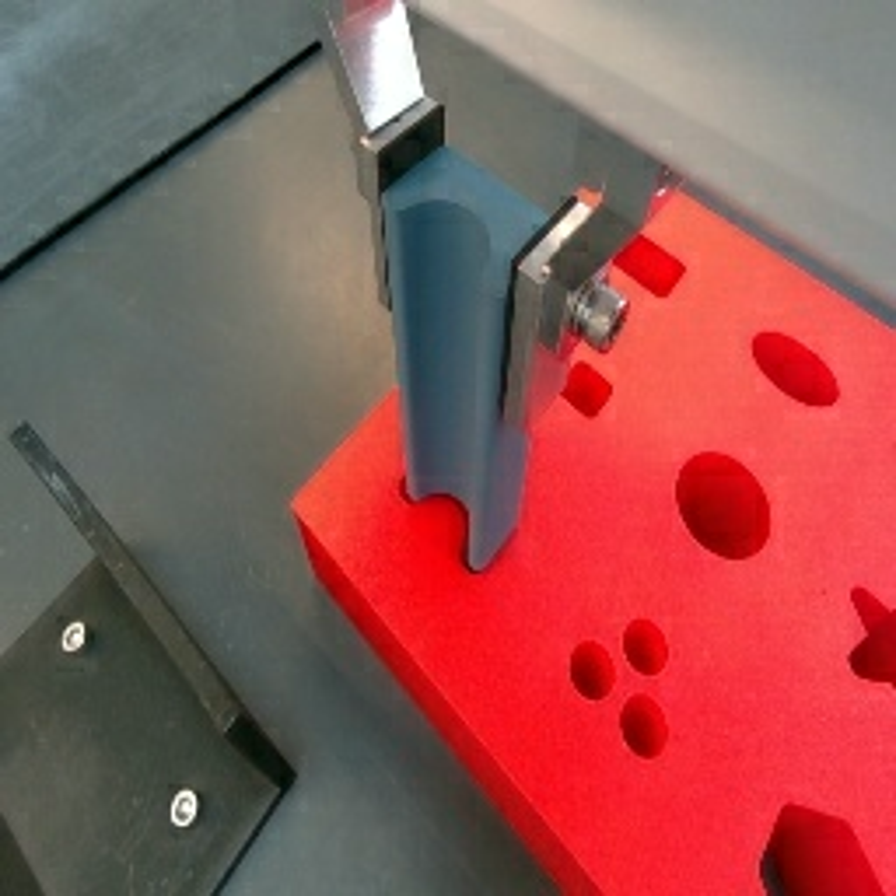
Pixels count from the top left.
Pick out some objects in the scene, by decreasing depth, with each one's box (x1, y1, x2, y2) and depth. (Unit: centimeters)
- black metal bracket: [0, 424, 294, 896]; 20.5 cm
- red board with holes: [294, 196, 896, 896]; 18.0 cm

